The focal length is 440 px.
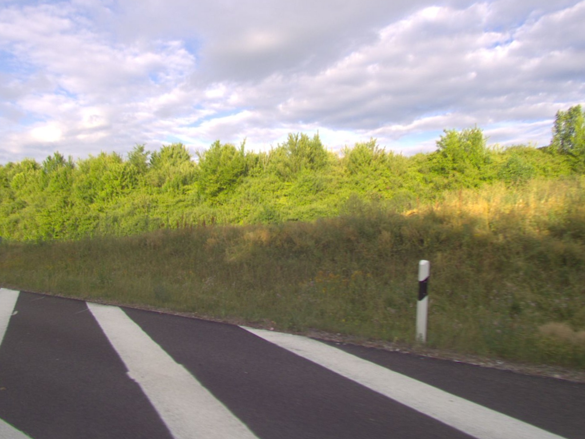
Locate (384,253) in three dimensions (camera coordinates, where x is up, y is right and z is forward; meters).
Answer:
(-0.70, 1.95, 9.75)

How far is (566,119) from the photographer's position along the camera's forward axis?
49.4 meters

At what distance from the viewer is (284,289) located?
28.5ft

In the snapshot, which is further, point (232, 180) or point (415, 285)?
point (232, 180)

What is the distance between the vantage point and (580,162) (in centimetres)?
4442

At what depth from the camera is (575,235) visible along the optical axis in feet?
27.5

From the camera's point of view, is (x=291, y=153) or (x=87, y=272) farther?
(x=291, y=153)

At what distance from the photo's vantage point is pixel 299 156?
53.3 metres

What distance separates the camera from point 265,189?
164 ft

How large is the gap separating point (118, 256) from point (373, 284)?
9.63 meters

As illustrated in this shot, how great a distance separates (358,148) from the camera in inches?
2439

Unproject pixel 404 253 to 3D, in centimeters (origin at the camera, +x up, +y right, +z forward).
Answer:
(-71, 236, 973)

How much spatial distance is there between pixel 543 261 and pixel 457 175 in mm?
41072

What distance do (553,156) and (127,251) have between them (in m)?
47.7

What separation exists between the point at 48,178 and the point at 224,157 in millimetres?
35815

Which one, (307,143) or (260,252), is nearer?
(260,252)

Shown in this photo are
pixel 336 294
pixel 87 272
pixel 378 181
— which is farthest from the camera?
pixel 378 181

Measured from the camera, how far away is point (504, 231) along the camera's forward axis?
9.10 m

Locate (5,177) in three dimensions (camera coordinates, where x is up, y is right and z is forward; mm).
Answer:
(7269, -50020, 72380)

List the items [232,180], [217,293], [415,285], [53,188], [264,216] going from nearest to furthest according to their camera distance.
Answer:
[415,285] → [217,293] → [264,216] → [232,180] → [53,188]

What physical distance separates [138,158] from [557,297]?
6058 centimetres

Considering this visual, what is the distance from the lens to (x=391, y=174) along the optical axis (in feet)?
160

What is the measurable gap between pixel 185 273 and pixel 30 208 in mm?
55953
